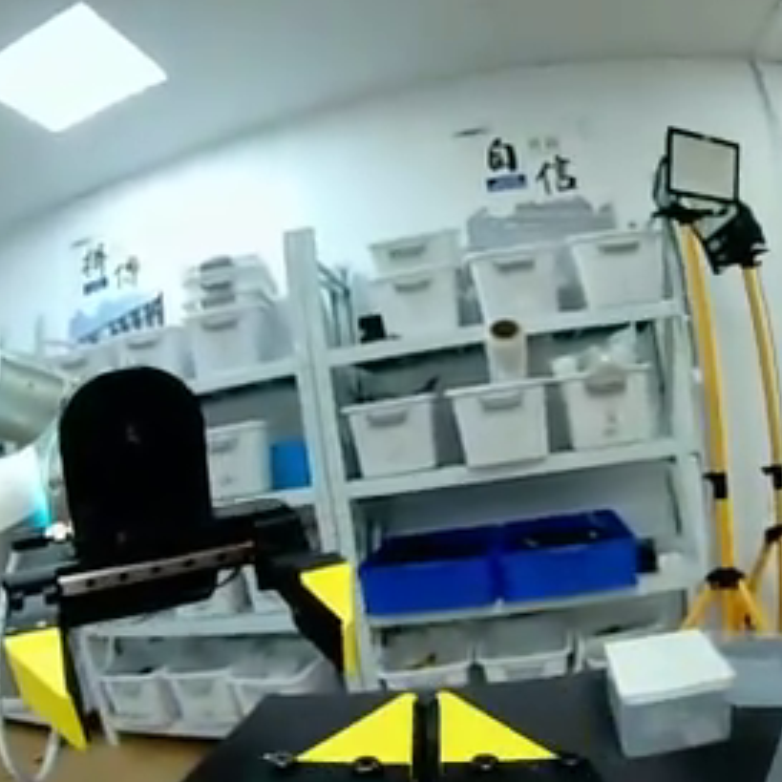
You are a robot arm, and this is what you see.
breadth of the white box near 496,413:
25cm
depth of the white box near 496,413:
171cm
